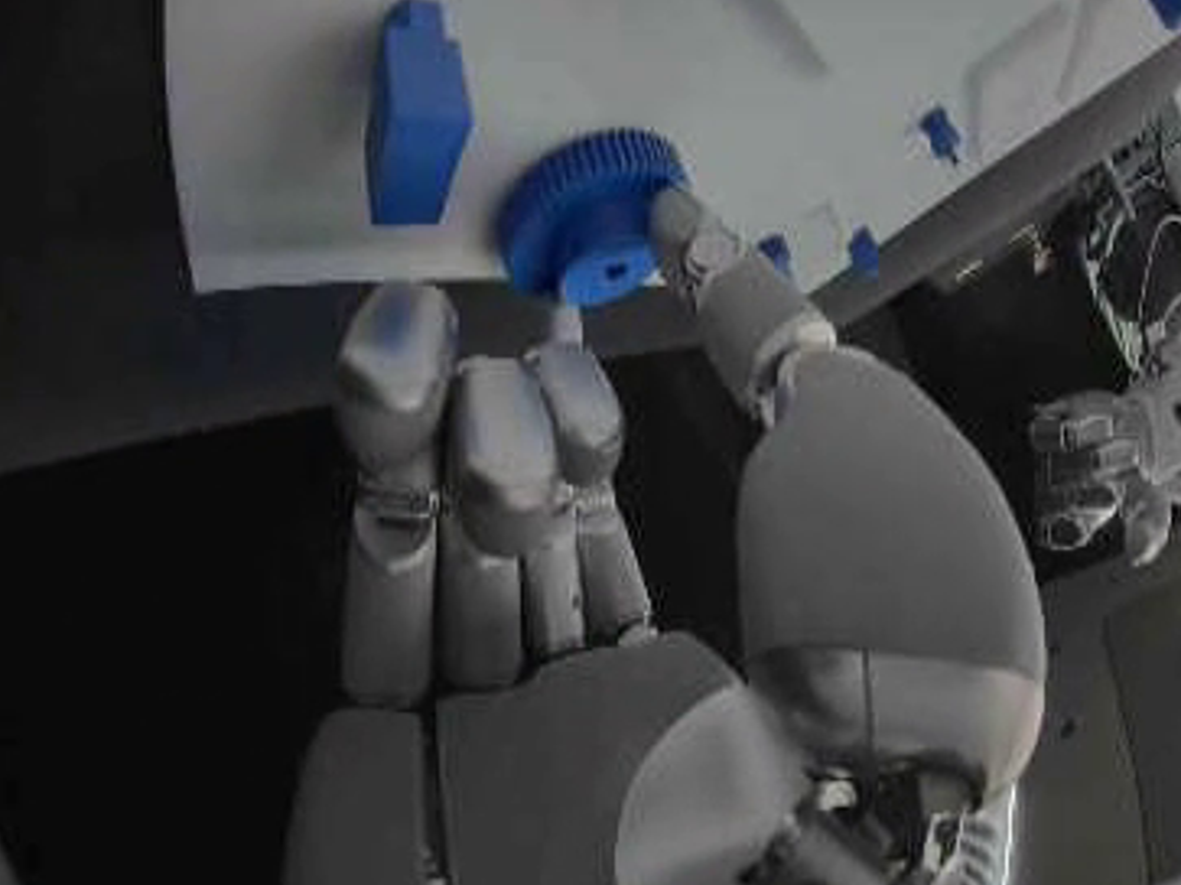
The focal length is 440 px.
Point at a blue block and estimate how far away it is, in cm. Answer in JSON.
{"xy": [418, 128], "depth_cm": 5.1}
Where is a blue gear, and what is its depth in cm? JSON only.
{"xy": [574, 226], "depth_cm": 11.2}
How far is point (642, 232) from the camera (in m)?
0.11
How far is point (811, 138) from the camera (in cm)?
14.9
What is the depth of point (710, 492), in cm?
83.0
